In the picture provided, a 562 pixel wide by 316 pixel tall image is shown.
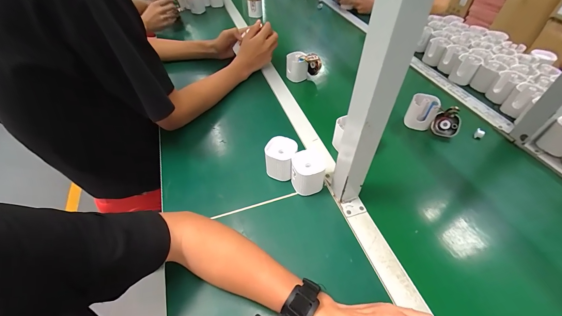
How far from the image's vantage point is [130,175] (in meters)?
0.70

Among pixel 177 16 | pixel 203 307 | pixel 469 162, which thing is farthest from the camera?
pixel 177 16

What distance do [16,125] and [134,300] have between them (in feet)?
2.62

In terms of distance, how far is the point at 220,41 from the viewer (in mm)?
762

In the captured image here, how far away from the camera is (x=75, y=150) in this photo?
0.59 meters

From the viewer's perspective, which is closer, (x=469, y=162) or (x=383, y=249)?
(x=383, y=249)

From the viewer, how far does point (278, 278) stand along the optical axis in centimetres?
32.7

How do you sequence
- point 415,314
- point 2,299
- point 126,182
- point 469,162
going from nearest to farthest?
point 2,299, point 415,314, point 469,162, point 126,182

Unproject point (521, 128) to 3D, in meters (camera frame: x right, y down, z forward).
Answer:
(0.517, -0.063, 0.553)

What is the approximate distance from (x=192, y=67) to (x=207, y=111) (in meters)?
0.27

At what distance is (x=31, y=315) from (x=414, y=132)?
2.205 feet

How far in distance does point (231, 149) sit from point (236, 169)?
0.229ft

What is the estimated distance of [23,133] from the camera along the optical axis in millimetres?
539

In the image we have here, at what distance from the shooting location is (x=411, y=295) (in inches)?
14.10

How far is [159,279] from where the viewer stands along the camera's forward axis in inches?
41.23

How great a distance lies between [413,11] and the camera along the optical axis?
0.746ft

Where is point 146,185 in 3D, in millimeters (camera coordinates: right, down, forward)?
(-389, 80, 742)

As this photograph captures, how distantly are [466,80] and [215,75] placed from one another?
26.85 inches

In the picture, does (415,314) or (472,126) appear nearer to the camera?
(415,314)

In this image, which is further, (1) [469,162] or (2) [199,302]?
(1) [469,162]

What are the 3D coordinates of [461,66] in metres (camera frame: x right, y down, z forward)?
(0.485, -0.246, 0.691)

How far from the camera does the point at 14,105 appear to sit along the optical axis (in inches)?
18.59

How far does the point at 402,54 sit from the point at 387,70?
19 mm
